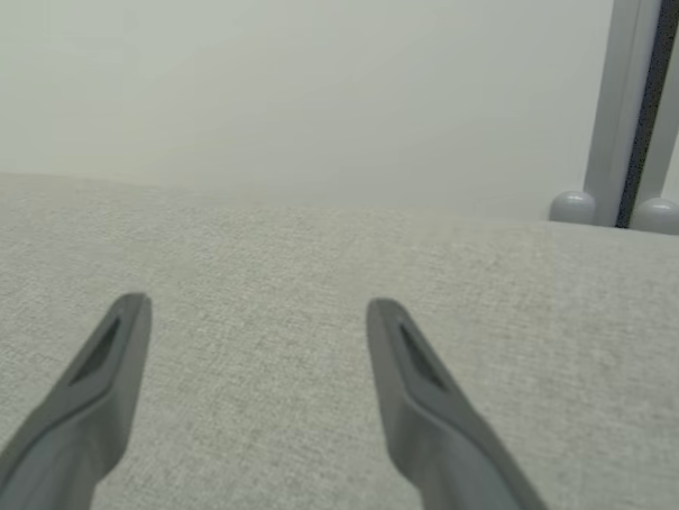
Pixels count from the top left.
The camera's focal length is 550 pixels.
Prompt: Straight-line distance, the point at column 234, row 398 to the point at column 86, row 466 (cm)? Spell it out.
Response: Twelve centimetres

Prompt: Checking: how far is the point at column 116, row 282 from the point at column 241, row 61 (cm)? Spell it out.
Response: Forty-five centimetres

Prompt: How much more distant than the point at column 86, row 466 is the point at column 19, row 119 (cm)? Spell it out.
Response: Seventy-nine centimetres

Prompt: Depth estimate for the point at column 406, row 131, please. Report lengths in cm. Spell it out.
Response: Sixty-one centimetres

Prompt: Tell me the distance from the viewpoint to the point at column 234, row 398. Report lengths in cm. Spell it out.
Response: Nineteen centimetres

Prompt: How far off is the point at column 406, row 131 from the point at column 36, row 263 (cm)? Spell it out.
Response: Forty-two centimetres

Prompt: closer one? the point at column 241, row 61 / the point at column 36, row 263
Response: The point at column 36, row 263

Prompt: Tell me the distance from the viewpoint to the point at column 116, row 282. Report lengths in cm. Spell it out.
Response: Twenty-seven centimetres

